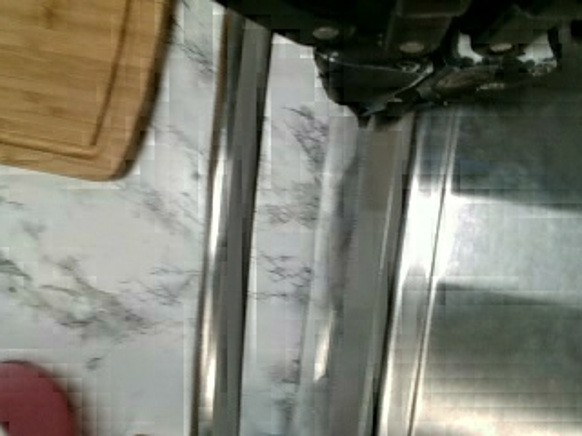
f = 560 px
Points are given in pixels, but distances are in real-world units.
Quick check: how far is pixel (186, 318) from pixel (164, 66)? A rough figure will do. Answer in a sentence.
The distance is about 18 centimeters.
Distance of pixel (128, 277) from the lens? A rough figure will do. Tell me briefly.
Close to 41 centimeters.
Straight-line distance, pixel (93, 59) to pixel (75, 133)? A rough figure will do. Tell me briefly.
Roughly 5 centimeters.
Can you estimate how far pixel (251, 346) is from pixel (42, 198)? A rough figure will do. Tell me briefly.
About 19 centimeters.
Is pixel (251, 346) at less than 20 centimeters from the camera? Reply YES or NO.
NO
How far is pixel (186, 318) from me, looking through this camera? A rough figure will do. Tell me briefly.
Estimated at 41 centimeters.
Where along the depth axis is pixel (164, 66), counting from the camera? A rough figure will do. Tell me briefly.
Around 39 centimeters.
